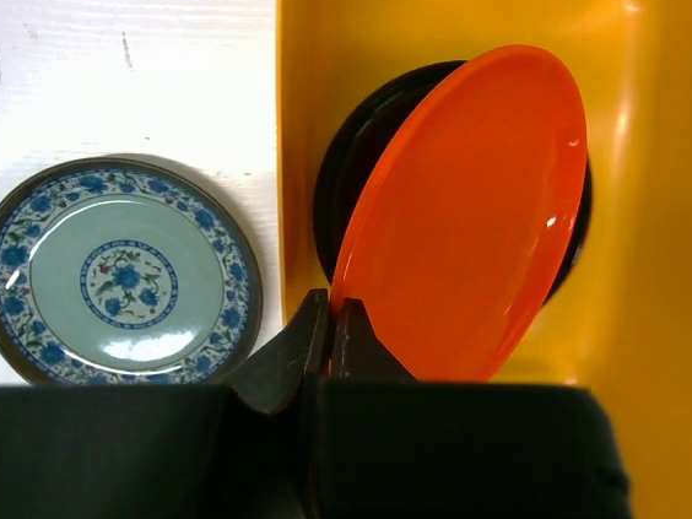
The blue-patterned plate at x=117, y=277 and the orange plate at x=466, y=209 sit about 20.1 cm from each other.
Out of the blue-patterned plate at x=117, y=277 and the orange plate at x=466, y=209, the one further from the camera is the blue-patterned plate.
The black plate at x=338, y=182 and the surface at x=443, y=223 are 7.3 cm apart.
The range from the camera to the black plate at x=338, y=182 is 22.7 cm.
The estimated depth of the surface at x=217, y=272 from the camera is 27.6 cm.
